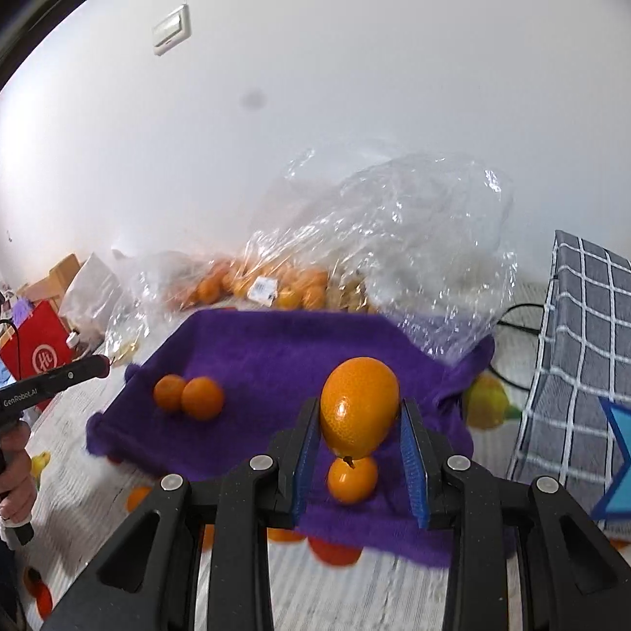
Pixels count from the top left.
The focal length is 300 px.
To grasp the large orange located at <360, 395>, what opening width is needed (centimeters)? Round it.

3 centimeters

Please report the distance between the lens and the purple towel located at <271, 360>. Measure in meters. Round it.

0.31 meters

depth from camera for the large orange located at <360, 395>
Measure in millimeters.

110 millimeters

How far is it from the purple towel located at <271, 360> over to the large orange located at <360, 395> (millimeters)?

226 millimeters

